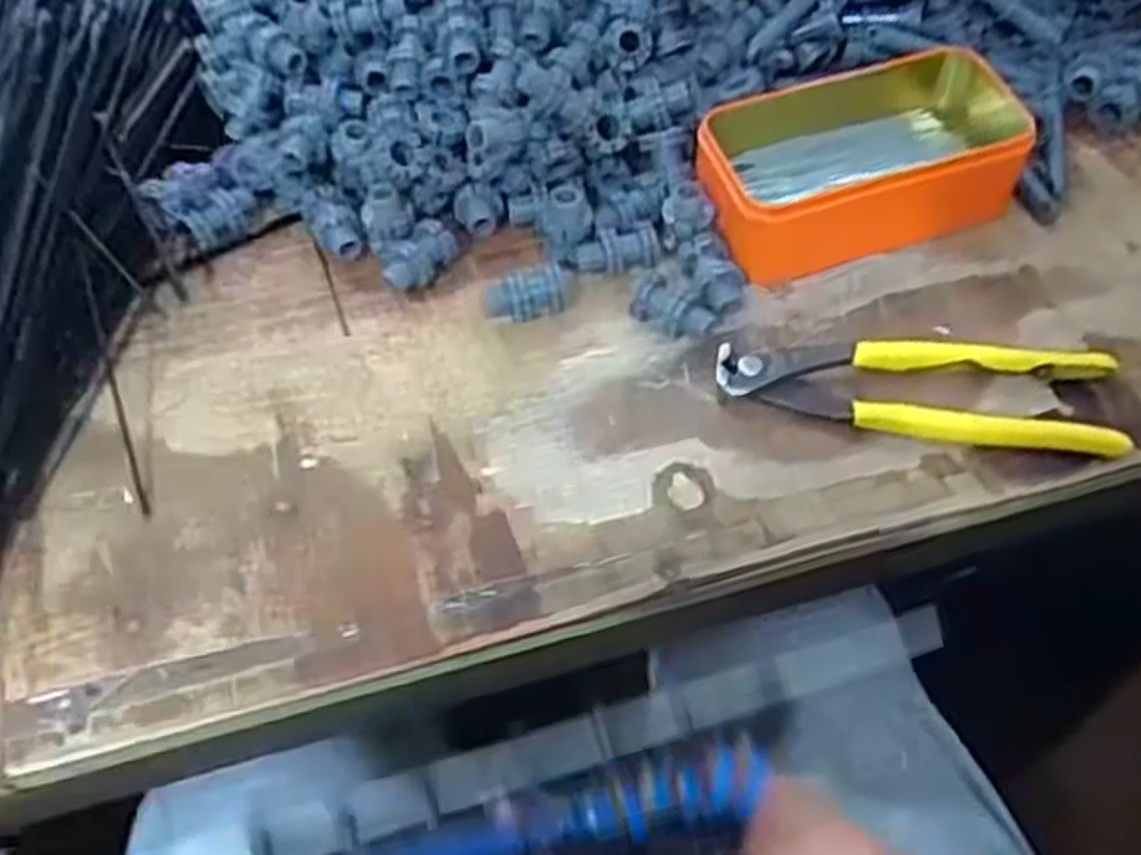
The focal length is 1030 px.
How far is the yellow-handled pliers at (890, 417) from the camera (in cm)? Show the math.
Edge pixels: (717, 347), (1105, 375)
Actual span parallel to the image plane ≈ 16.7 cm
Span in the image = √((1105 - 717)² + (375 - 347)²) = 389 px
Depth = focal length · actual span / span in the image = 1030 · 16.7 / 389 = 44.2 cm
